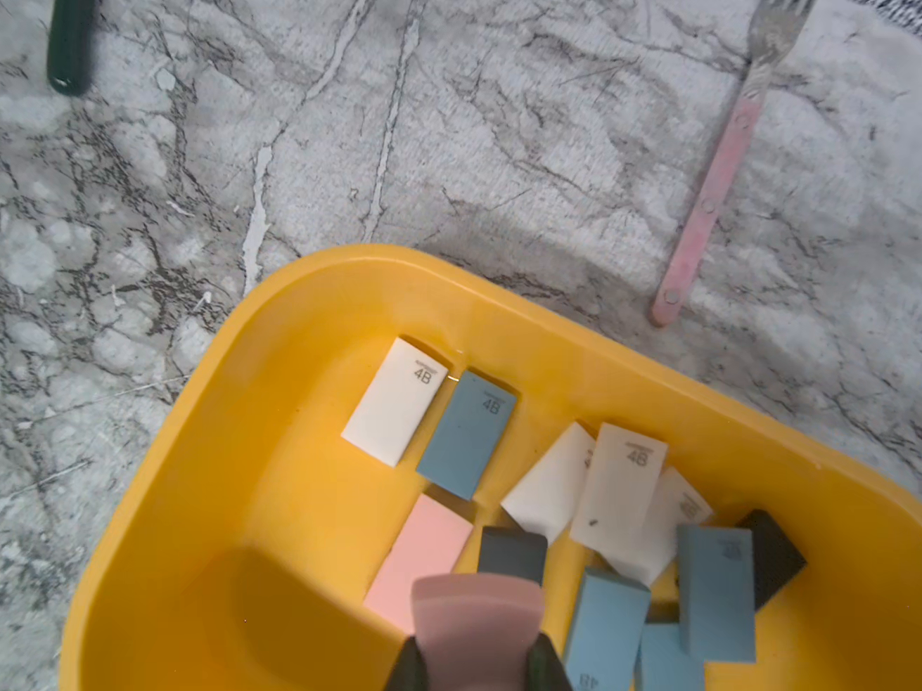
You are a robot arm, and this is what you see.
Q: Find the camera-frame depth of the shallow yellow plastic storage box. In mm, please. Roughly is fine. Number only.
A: 174
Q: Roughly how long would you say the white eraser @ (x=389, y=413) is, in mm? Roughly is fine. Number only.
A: 44
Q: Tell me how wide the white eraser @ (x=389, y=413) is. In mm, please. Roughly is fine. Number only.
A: 25
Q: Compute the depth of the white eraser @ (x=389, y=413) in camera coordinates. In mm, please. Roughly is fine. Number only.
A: 190
